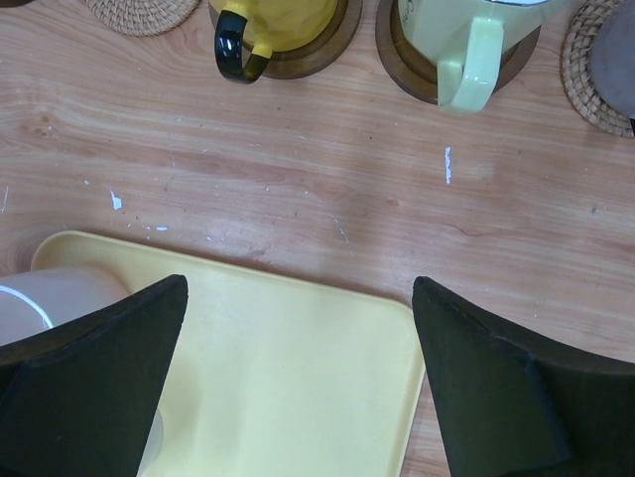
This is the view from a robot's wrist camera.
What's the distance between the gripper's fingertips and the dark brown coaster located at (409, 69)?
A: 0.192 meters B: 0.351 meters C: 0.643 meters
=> A: 0.192 meters
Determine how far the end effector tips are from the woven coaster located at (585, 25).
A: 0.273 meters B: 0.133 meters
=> A: 0.273 meters
